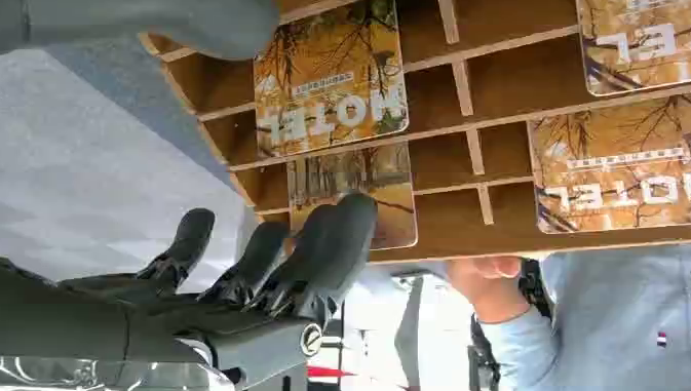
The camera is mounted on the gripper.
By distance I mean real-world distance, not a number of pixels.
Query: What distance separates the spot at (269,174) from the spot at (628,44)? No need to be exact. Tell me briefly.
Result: ~15 cm
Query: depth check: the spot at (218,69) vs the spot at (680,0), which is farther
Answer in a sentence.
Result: I'd go with the spot at (218,69).
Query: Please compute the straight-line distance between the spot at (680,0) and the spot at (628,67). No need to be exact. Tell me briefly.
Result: 2 cm
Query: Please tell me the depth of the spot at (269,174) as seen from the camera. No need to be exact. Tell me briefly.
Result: Around 21 cm.
